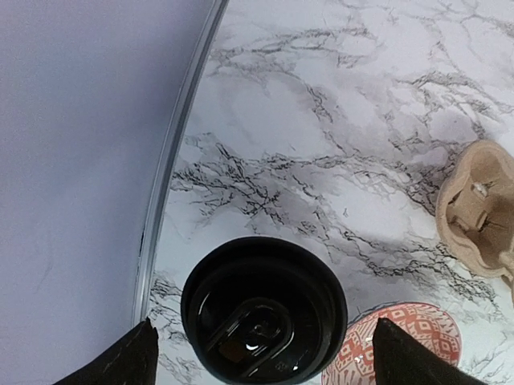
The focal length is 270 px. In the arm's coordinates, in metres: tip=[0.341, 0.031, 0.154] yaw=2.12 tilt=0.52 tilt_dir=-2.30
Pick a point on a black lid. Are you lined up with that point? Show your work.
Black lid: pixel (265, 305)
Going straight down, the gripper lands at: (274, 313)
Gap right in the picture ≈ -0.005 m
Gap up in the picture ≈ 0.004 m
Picture right, in the arm's axes = (cos(yaw), sin(yaw)) = (cos(2.12), sin(2.12)) = (-0.522, 0.853)
Picture up, in the arm's axes = (-sin(yaw), cos(yaw)) = (-0.853, -0.522)
Move = gap right × picture right + gap up × picture up = -0.005 × (-0.522, 0.853) + 0.004 × (-0.853, -0.522) = (-0.001, -0.006) m
New position = tip + move = (0.341, 0.031) + (-0.001, -0.006) = (0.340, 0.025) m
Distance to move = √((-0.001)² + (-0.006)²) = 0.006 m
Lined up (within 0.02 m)? 0.006 < 0.02, so yes
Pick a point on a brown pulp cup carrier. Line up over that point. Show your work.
Brown pulp cup carrier: pixel (475, 200)
Going straight down, the gripper lands at: (274, 313)
Gap right in the picture ≈ 0.184 m
Gap up in the picture ≈ 0.054 m
Picture right, in the arm's axes = (cos(yaw), sin(yaw)) = (cos(2.12), sin(2.12)) = (-0.522, 0.853)
Picture up, in the arm's axes = (-sin(yaw), cos(yaw)) = (-0.853, -0.522)
Move = gap right × picture right + gap up × picture up = 0.184 × (-0.522, 0.853) + 0.054 × (-0.853, -0.522) = (-0.142, 0.129) m
New position = tip + move = (0.341, 0.031) + (-0.142, 0.129) = (0.199, 0.160) m
Distance to move = √((-0.142)² + 0.129²) = 0.192 m
Lined up to begin with (within 0.02 m)? 0.192 ≥ 0.02, so no
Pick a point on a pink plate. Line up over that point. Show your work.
Pink plate: pixel (429, 324)
Going straight down, the gripper lands at: (274, 313)
Gap right in the picture ≈ 0.113 m
Gap up in the picture ≈ -0.045 m
Picture right, in the arm's axes = (cos(yaw), sin(yaw)) = (cos(2.12), sin(2.12)) = (-0.522, 0.853)
Picture up, in the arm's axes = (-sin(yaw), cos(yaw)) = (-0.853, -0.522)
Move = gap right × picture right + gap up × picture up = 0.113 × (-0.522, 0.853) + (-0.045) × (-0.853, -0.522) = (-0.021, 0.120) m
New position = tip + move = (0.341, 0.031) + (-0.021, 0.120) = (0.320, 0.151) m
Distance to move = √((-0.021)² + 0.120²) = 0.122 m
Lined up to begin with (within 0.02 m)? 0.122 ≥ 0.02, so no
